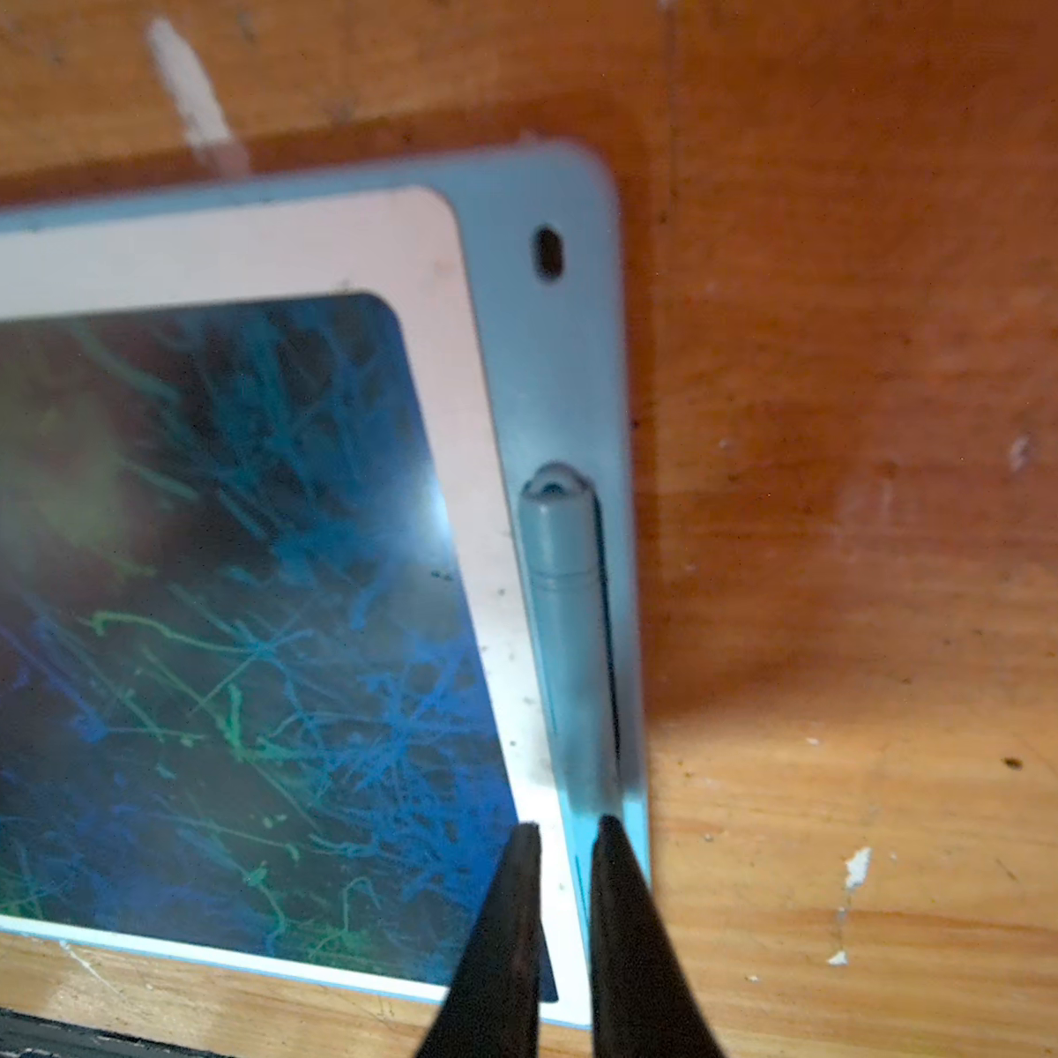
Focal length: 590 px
[INFO] width of the stylus (centimeters): 1.1
